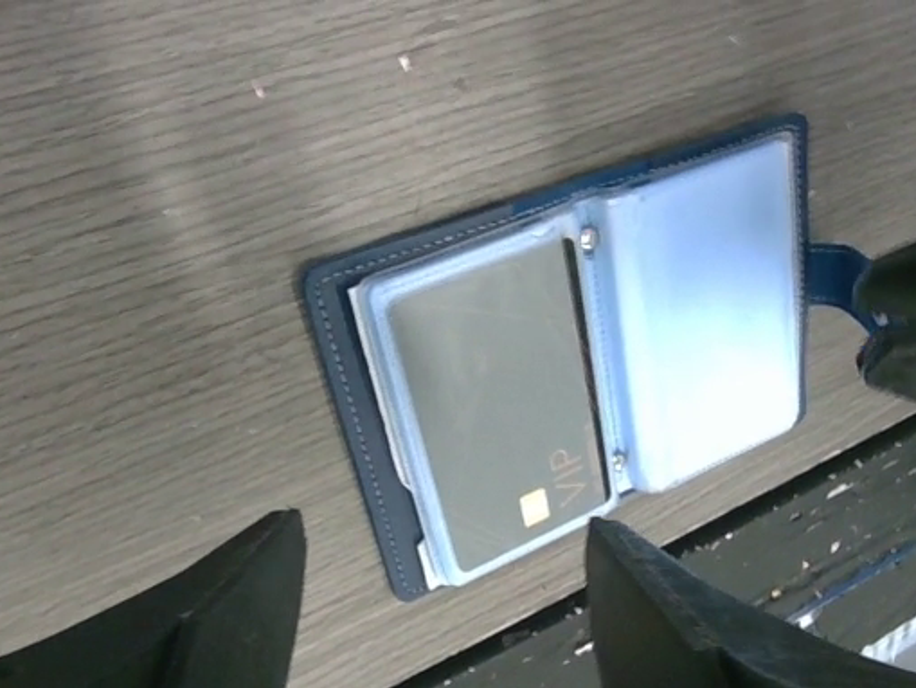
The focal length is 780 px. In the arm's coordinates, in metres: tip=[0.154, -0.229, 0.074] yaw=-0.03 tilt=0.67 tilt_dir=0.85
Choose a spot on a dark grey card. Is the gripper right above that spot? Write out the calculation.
Dark grey card: at (490, 325)
Spot straight below the gripper: (328, 424)
Gap right in the picture: about 0.040 m
Gap up in the picture: about 0.025 m
Picture right, in the arm's axes = (cos(yaw), sin(yaw)) = (cos(-0.03), sin(-0.03)) = (1.000, -0.030)
Picture up, in the arm's axes = (-sin(yaw), cos(yaw)) = (0.030, 1.000)
Move = gap right * picture right + gap up * picture up = 0.040 * (1.000, -0.030) + 0.025 * (0.030, 1.000) = (0.041, 0.024) m
Goal = tip + move = (0.154, -0.229) + (0.041, 0.024) = (0.195, -0.205) m
Length of the move = sqrt(0.041^2 + 0.024^2) = 0.048 m
Lined up (within 0.02 m)? 0.048 >= 0.02, so no
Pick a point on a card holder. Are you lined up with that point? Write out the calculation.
Card holder: at (558, 337)
Spot straight below the gripper: (328, 424)
Gap right in the picture: about 0.061 m
Gap up in the picture: about 0.020 m
Picture right, in the arm's axes = (cos(yaw), sin(yaw)) = (cos(-0.03), sin(-0.03)) = (1.000, -0.030)
Picture up, in the arm's axes = (-sin(yaw), cos(yaw)) = (0.030, 1.000)
Move = gap right * picture right + gap up * picture up = 0.061 * (1.000, -0.030) + 0.020 * (0.030, 1.000) = (0.062, 0.018) m
Goal = tip + move = (0.154, -0.229) + (0.062, 0.018) = (0.216, -0.211) m
Length of the move = sqrt(0.062^2 + 0.018^2) = 0.065 m
Lined up (within 0.02 m)? 0.065 >= 0.02, so no
